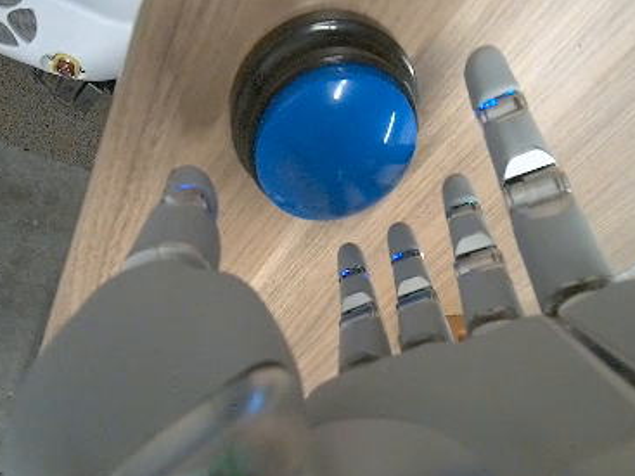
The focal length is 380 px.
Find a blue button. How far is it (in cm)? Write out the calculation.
Position in the image: (338, 123)
Edge pixels: (255, 141), (414, 141)
Apparent size = 414 - 255 = 159 px
True size ≈ 6.6 cm
Depth = focal length * true size / apparent size = 380 * 6.6 / 159 = 15.8 cm
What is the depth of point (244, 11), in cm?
14.6
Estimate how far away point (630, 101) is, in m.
0.222
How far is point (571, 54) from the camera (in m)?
0.191
